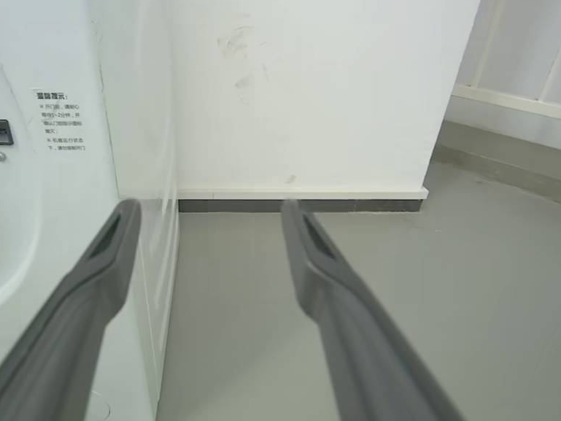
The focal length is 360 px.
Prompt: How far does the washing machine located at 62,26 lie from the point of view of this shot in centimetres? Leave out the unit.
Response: 20.9

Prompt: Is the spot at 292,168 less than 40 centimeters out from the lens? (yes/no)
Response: No

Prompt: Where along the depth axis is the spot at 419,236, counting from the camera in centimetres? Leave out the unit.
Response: 102.5

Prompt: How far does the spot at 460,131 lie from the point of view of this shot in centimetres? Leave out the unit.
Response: 150.6

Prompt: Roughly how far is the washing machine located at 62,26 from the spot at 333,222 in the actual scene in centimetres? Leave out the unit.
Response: 89.0

